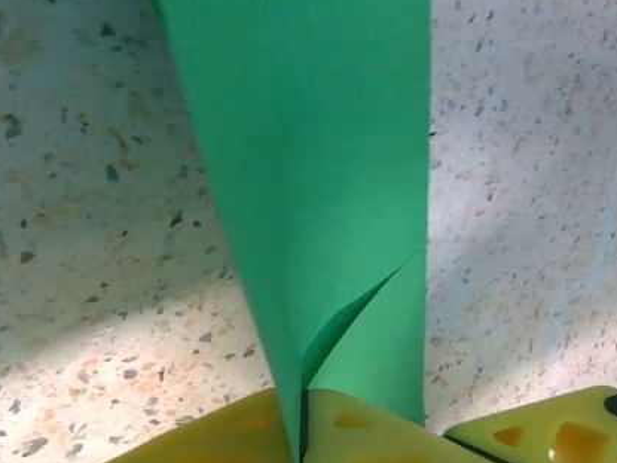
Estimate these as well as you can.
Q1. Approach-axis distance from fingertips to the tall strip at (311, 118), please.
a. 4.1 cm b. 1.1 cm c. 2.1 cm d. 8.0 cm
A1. a. 4.1 cm

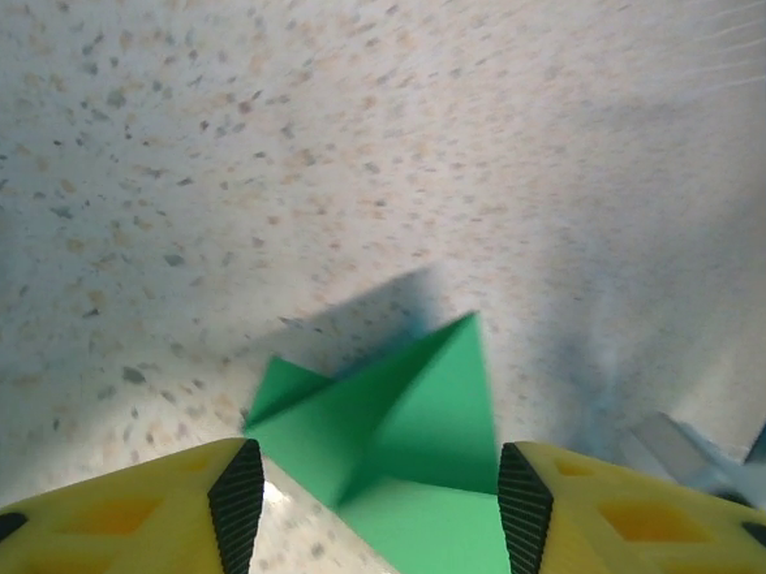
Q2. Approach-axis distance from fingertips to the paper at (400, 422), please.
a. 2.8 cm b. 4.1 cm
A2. a. 2.8 cm

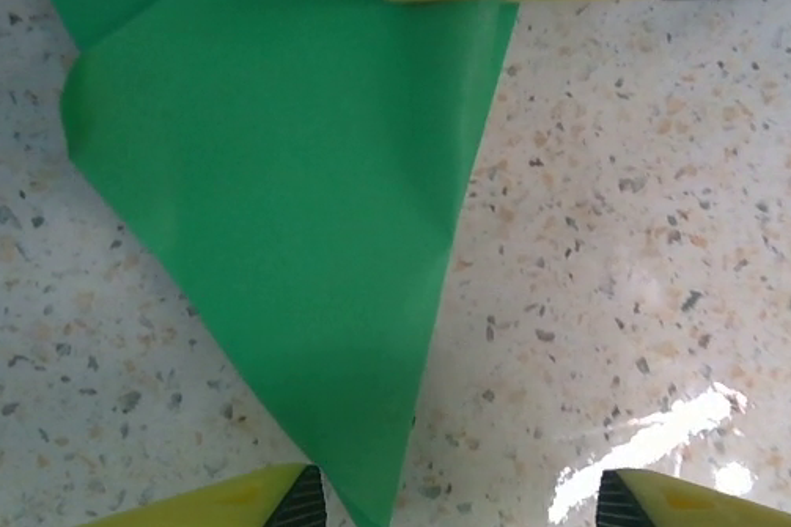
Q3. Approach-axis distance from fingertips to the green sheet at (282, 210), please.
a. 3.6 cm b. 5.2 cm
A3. a. 3.6 cm

